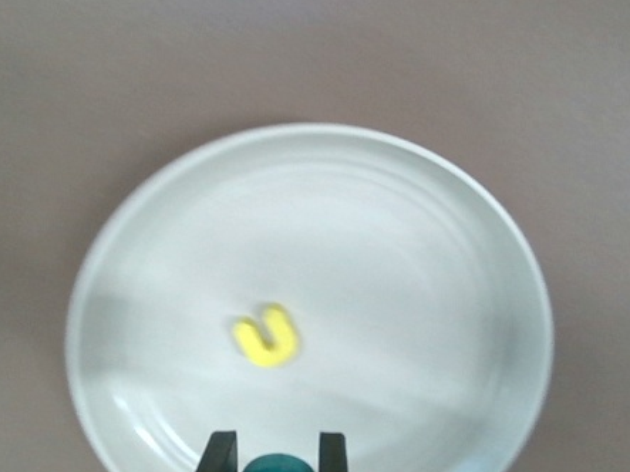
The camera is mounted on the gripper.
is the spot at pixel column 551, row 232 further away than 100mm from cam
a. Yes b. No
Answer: a
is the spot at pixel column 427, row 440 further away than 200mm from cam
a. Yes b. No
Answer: a
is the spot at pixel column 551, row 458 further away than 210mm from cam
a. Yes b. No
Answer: a
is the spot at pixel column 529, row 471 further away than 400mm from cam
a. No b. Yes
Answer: a
